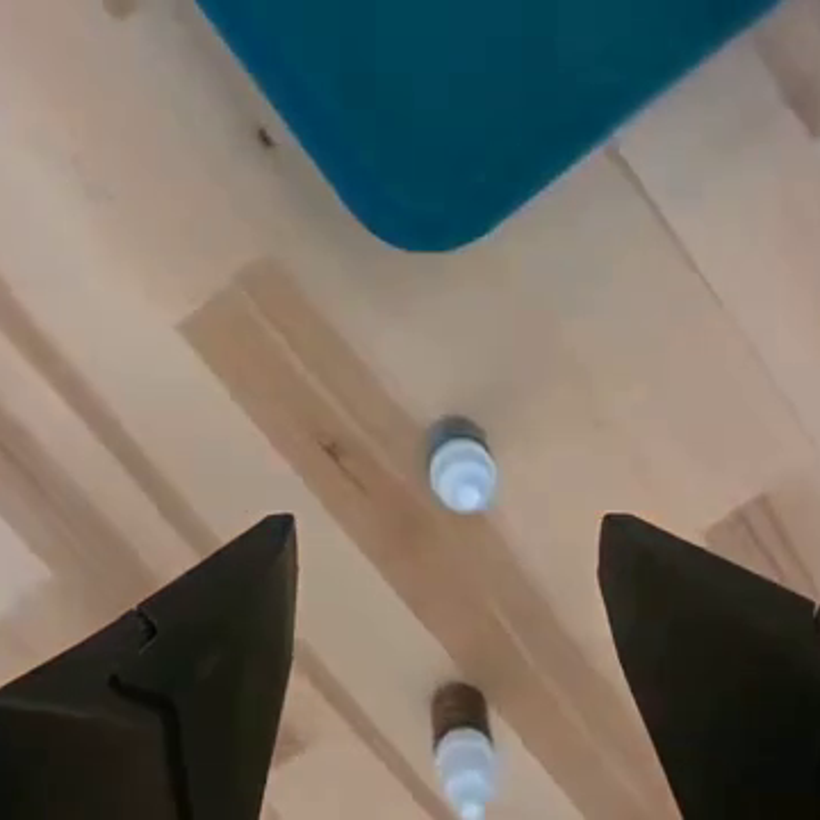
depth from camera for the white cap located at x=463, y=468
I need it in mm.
192
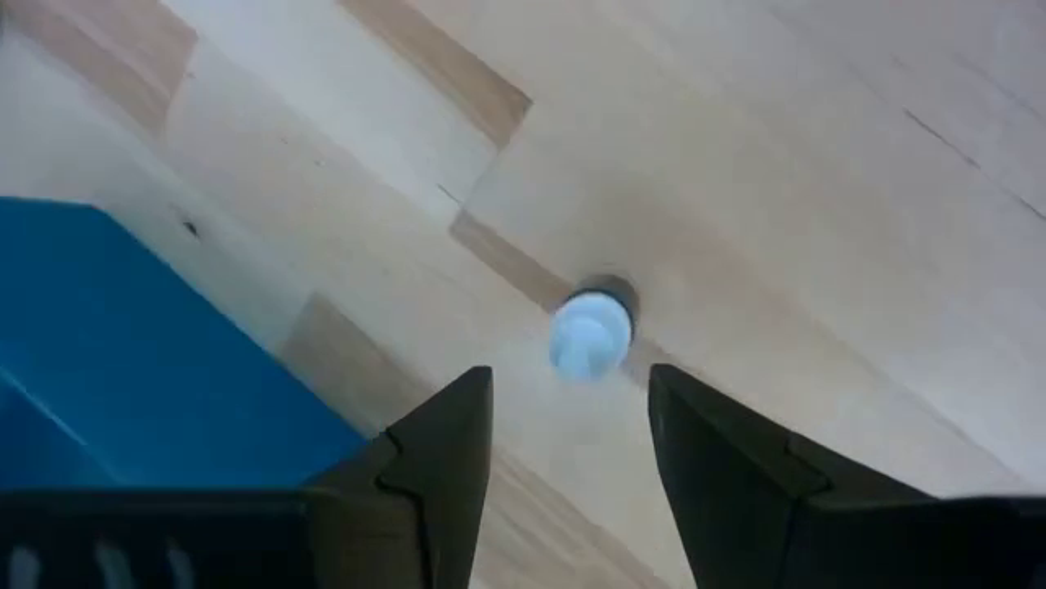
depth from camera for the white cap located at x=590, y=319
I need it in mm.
119
